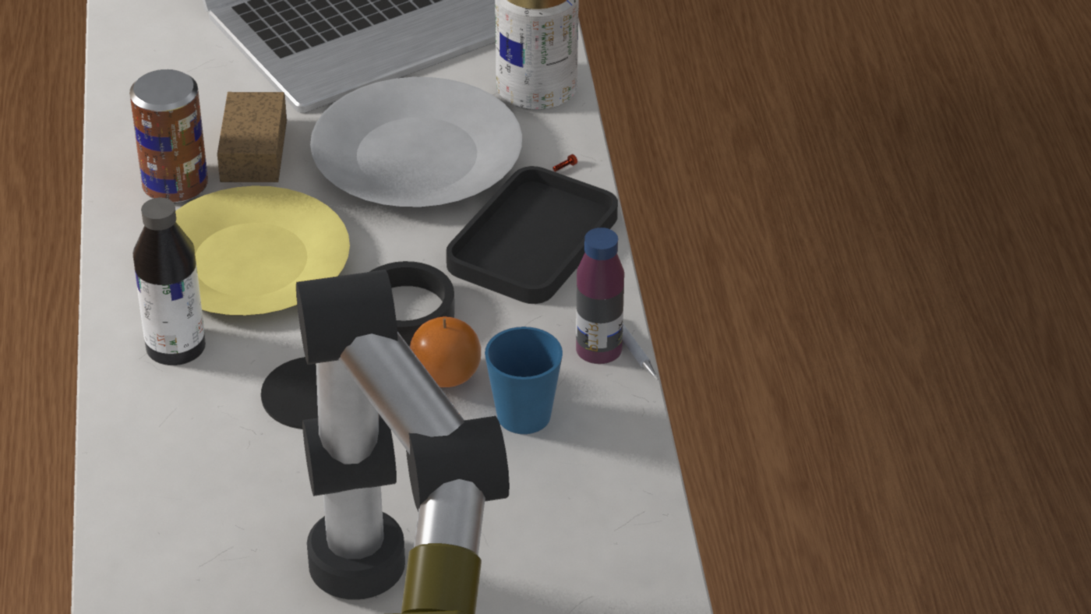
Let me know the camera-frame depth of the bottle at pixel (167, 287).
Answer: From the lens, the bottle at pixel (167, 287) is about 2.27 meters away.
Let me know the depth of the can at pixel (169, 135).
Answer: From the lens, the can at pixel (169, 135) is about 2.45 meters away.
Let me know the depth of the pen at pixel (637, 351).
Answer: From the lens, the pen at pixel (637, 351) is about 2.33 meters away.
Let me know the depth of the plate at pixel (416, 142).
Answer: From the lens, the plate at pixel (416, 142) is about 2.57 meters away.
